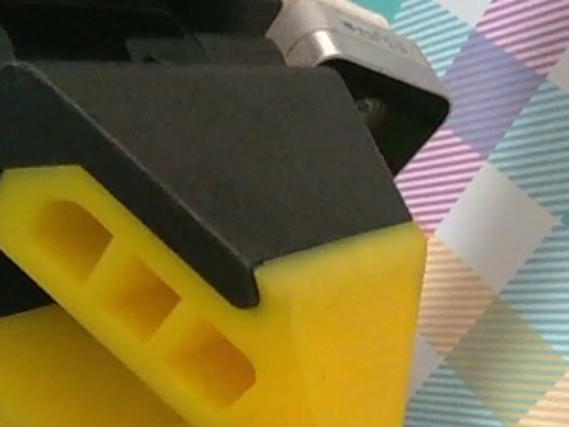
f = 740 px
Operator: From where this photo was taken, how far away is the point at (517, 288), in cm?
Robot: 67.1 cm.
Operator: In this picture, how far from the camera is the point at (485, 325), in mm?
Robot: 691 mm.
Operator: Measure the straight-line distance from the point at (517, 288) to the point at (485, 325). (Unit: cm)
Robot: 4.7 cm.
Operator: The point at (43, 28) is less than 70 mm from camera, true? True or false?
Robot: False.
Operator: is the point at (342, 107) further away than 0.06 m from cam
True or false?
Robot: True.
